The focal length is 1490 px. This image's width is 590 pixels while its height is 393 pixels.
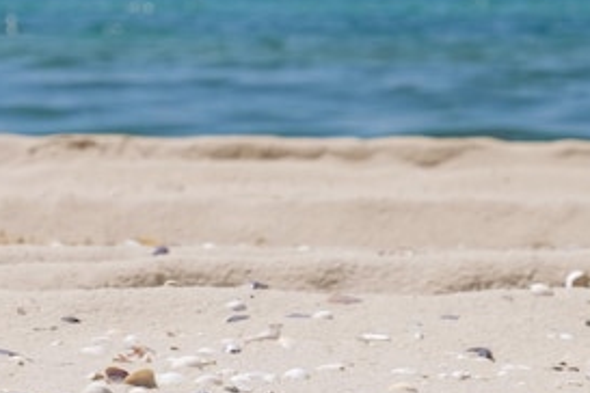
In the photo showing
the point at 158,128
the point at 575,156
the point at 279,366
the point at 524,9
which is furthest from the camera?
the point at 524,9

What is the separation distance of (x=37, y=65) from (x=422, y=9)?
21933mm

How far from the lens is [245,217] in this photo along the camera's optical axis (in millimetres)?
5981

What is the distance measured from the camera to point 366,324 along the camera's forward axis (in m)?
3.75

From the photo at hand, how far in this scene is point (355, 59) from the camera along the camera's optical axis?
17122mm

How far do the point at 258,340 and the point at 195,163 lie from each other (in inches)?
157

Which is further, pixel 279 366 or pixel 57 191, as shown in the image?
pixel 57 191

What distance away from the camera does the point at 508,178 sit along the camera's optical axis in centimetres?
701

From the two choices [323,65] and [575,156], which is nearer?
[575,156]

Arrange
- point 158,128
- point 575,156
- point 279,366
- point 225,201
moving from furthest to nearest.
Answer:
point 158,128 → point 575,156 → point 225,201 → point 279,366

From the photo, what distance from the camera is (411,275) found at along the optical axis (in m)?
4.32

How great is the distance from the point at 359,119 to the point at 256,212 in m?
5.39

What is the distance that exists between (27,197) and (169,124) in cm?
473

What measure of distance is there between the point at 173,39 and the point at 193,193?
583 inches

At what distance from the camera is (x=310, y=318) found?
3.79 meters

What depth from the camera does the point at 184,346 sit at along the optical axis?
11.4 feet

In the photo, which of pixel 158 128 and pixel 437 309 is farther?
pixel 158 128

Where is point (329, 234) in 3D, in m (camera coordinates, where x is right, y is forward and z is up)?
(0.14, 5.87, -0.15)

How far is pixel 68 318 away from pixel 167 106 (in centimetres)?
846

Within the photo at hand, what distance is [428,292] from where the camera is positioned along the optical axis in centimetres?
428

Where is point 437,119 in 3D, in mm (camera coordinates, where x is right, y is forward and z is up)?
(1072, 11169, 577)

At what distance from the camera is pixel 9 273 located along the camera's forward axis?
4.36 meters

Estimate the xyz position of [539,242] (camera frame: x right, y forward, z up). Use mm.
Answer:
(942, 5768, -178)
